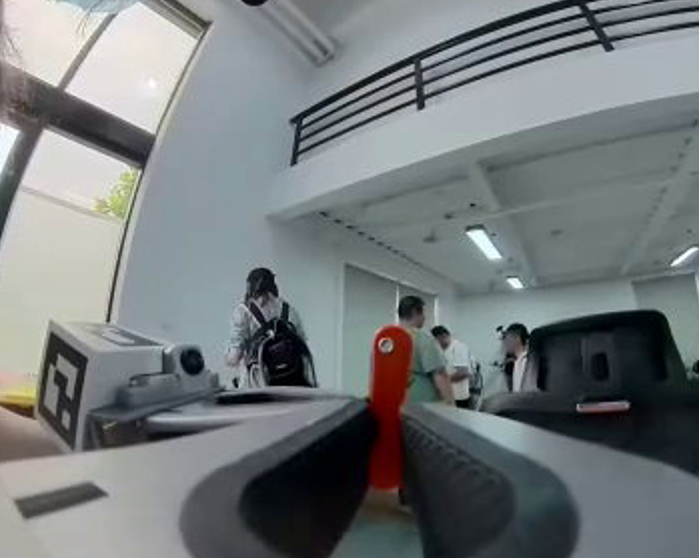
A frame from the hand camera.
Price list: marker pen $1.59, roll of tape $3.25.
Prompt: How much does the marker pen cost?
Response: The marker pen costs $1.59.

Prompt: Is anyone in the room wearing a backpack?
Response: Yes, someone is.

Prompt: Which of these is closer to the viewer: the point at (x=389, y=407) or the surface at (x=541, y=295)?
Response: The point at (x=389, y=407) is closer.

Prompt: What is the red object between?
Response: The red object is between the two dark jaws of the gripper.

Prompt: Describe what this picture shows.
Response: A gripper holds a red object in a bright, white-walled room with several people standing in the background, a black chair on the right and a railed balcony above.

Prompt: Can you estimate how far the point at (x=389, y=407) is from the surface at (x=541, y=295)?
Response: Best guess: 523cm.

